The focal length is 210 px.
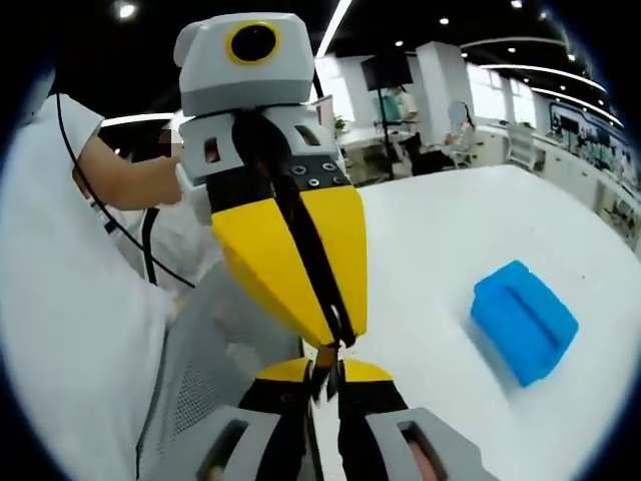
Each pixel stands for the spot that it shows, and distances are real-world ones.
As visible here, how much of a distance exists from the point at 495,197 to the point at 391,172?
1.668m

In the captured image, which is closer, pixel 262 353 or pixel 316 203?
pixel 316 203

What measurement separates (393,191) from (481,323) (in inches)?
20.44

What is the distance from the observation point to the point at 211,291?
0.818 ft

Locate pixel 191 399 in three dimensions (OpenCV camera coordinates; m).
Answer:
(-0.136, 0.147, 0.151)

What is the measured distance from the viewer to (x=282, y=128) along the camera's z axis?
0.323 ft

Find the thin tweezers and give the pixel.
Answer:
[319,377]

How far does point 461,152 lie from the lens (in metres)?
1.631

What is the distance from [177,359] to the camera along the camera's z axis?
17.0cm

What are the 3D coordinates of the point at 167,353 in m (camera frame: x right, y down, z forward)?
(-0.166, 0.102, 0.165)

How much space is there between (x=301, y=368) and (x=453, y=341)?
0.242 meters

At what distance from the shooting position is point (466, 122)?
1.430 meters

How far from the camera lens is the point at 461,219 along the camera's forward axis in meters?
0.437

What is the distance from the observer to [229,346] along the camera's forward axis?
233mm

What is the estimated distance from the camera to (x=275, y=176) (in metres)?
0.097

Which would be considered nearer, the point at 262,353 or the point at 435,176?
the point at 262,353

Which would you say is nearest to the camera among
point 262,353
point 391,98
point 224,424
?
point 224,424

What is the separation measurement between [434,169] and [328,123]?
5.788ft
